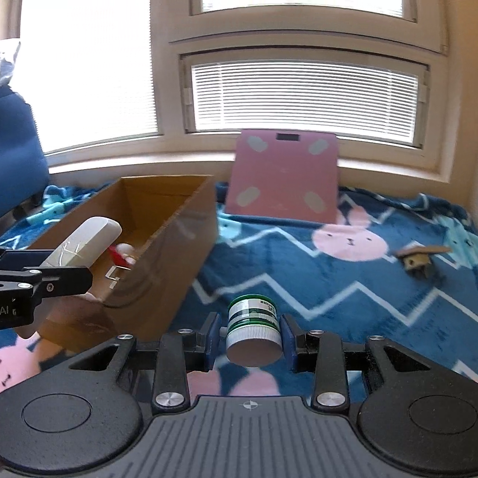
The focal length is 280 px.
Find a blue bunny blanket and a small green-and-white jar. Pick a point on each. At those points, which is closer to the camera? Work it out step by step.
Blue bunny blanket: pixel (361, 294), depth ≈ 39.9 cm
Small green-and-white jar: pixel (253, 324), depth ≈ 12.6 cm
Comparison: 12.6 < 39.9
Closer: small green-and-white jar
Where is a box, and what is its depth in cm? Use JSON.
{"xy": [185, 250], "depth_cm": 39.3}
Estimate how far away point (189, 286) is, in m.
0.42
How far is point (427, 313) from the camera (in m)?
0.35
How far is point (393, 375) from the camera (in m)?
0.06
